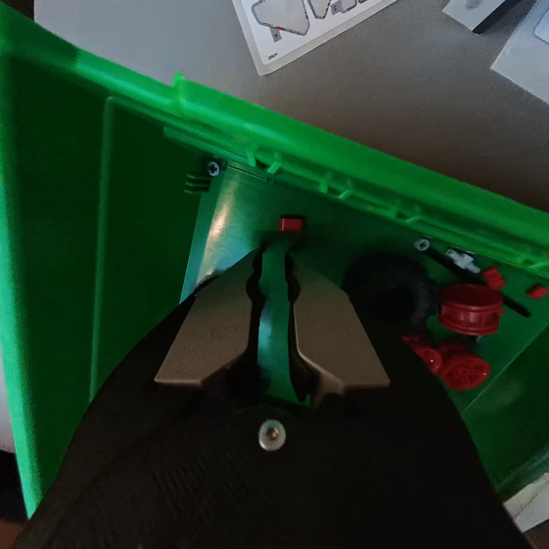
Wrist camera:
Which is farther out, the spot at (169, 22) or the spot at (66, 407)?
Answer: the spot at (169, 22)
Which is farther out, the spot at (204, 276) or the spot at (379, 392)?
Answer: the spot at (204, 276)
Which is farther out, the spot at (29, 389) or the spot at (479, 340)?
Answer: the spot at (479, 340)
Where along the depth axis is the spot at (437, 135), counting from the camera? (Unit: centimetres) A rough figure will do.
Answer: 13cm
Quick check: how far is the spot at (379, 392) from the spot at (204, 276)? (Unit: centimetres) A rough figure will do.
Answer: 13cm
